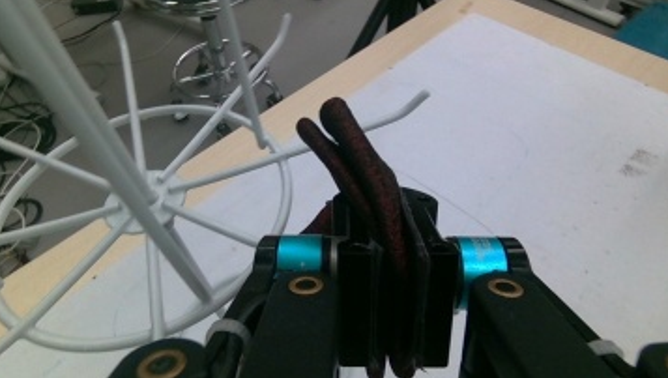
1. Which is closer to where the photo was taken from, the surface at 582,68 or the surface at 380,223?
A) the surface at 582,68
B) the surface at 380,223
B
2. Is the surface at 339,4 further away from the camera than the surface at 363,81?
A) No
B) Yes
B
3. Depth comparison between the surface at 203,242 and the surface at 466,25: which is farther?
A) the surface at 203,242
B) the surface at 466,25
B
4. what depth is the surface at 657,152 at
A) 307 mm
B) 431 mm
B
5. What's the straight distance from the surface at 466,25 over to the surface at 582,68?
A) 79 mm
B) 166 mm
B
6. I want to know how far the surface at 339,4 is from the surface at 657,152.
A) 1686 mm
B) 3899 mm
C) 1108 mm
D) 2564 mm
A
